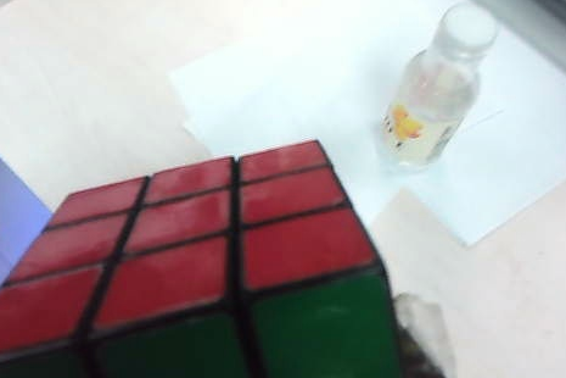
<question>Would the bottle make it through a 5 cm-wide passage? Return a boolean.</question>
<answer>False</answer>
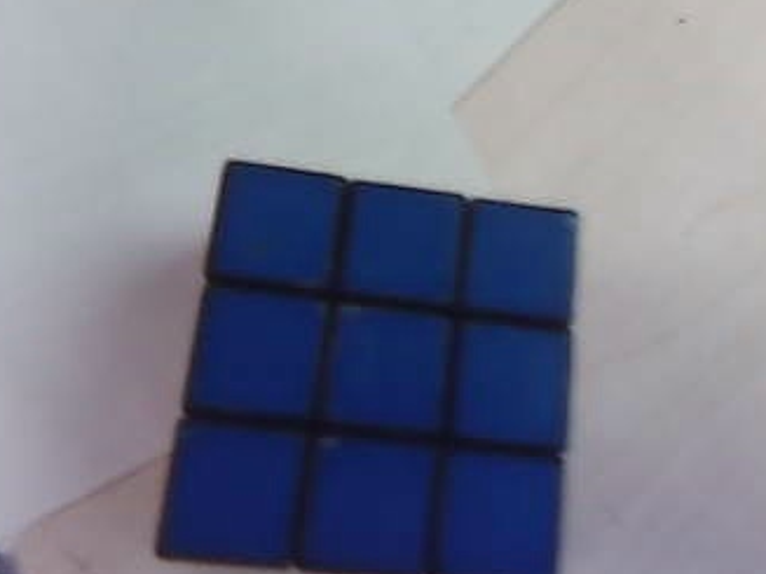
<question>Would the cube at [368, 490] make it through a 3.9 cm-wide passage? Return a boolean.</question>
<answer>True</answer>
